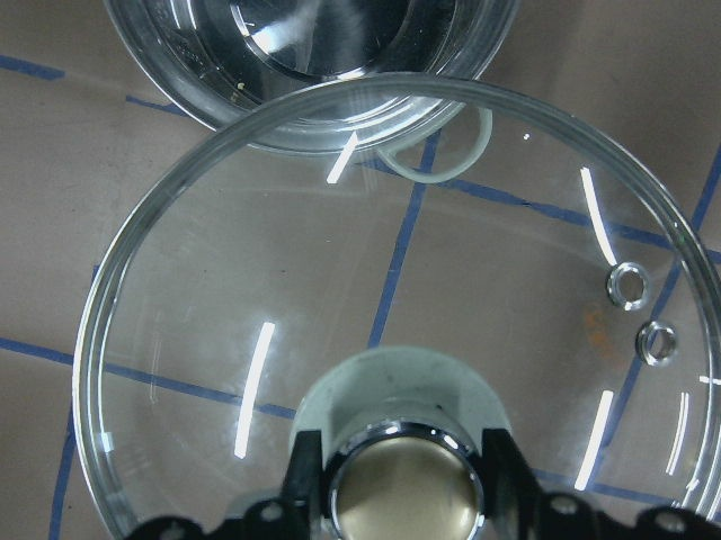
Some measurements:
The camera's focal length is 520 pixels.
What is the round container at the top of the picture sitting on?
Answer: It is sitting on a brownish surface marked with blue lines.
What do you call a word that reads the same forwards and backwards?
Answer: A word that reads the same both ways is called a palindrome.
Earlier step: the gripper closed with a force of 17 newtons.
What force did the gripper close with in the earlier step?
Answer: 17 newtons
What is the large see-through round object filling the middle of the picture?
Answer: It is a clear lid with a rim around its edge.
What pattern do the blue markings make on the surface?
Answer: The blue lines cross each other to form a grid.
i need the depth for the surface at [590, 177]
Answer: 0.434 m.
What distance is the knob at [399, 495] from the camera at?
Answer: 0.136 m.
